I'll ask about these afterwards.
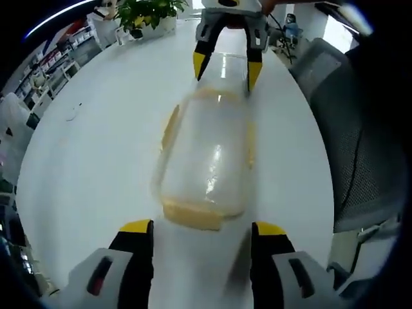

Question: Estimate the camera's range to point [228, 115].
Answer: Maybe 19.4 centimetres.

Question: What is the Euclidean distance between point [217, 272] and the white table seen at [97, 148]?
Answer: Close to 25.1 centimetres.

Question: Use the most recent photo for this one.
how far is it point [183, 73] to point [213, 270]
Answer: Somewhere around 34.6 centimetres.

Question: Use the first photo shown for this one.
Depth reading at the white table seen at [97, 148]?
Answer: Depth: 17.9 centimetres.

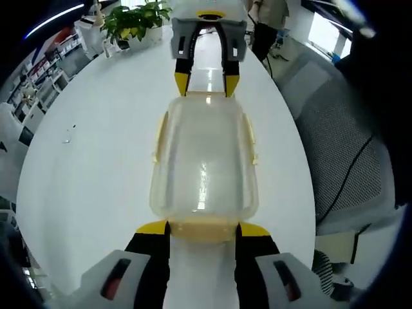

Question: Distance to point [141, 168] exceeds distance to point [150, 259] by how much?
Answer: I'd say 14.7 centimetres.

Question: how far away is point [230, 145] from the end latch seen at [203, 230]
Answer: ~12.3 centimetres

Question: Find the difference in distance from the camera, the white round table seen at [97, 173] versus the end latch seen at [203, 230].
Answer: Looks like 8.9 centimetres.

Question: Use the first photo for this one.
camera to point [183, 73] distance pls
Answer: Estimated at 25.5 centimetres.

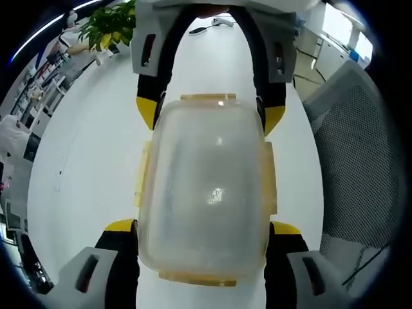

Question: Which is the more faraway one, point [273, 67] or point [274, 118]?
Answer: Point [274, 118].

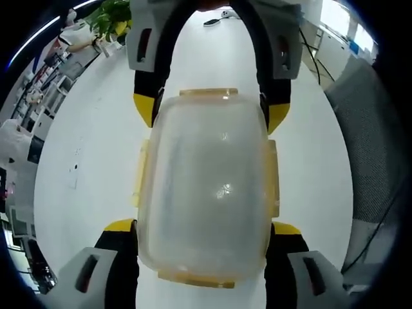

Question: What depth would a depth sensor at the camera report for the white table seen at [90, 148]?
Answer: Roughly 22.7 centimetres.

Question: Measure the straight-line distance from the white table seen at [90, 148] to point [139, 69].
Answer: Looks like 26.3 centimetres.

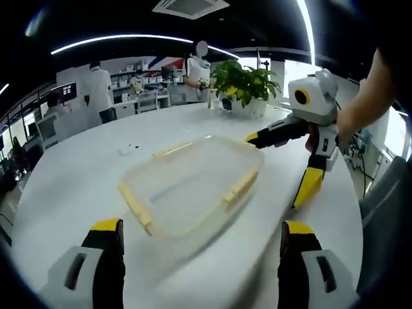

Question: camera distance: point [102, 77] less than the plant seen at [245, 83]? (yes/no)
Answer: No

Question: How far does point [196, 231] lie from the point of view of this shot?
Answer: Close to 15.3 centimetres.

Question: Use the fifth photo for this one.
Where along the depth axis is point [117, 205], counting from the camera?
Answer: Its depth is about 17.8 centimetres.

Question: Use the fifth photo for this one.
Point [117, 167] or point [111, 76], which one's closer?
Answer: Point [117, 167] is the nearer one.

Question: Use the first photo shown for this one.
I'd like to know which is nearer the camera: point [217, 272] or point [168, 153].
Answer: That's point [217, 272].

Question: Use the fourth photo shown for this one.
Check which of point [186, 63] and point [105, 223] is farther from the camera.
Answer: Farther: point [186, 63]

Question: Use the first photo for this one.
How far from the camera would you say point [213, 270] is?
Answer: Its depth is about 11.0 centimetres.

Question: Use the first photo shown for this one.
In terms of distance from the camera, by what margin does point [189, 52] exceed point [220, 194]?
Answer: Just about 16.9 centimetres.

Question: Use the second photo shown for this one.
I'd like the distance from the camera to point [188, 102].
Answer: 21.0 centimetres, roughly.

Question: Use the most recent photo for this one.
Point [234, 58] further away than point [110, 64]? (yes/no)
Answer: Yes

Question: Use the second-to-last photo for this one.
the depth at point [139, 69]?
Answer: Maybe 7.4 centimetres.

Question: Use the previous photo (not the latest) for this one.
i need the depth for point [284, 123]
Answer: The depth is 18.5 centimetres.

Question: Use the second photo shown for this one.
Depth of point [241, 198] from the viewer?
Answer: Approximately 16.9 centimetres.

